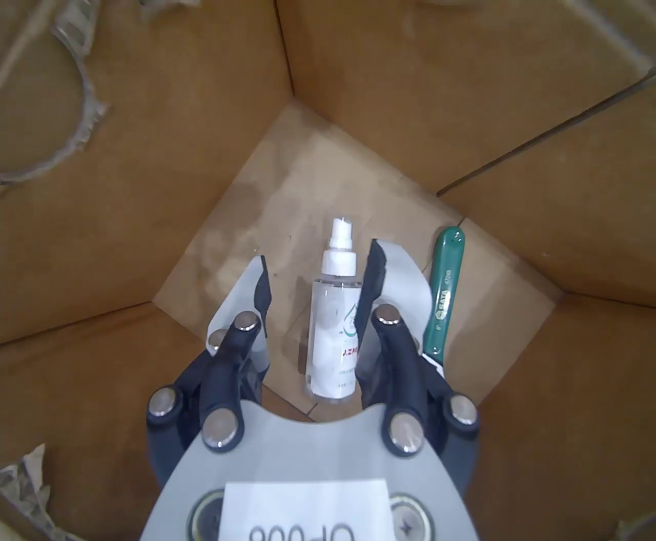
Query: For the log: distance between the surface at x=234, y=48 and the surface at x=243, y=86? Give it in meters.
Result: 0.025 meters
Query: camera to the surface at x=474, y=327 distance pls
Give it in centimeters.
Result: 20.6 centimeters
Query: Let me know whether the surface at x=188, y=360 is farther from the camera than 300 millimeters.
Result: nope
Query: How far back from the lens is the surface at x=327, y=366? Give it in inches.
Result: 7.0 inches
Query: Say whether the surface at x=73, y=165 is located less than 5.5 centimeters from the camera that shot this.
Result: nope
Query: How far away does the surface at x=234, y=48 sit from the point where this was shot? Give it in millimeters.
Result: 119 millimeters
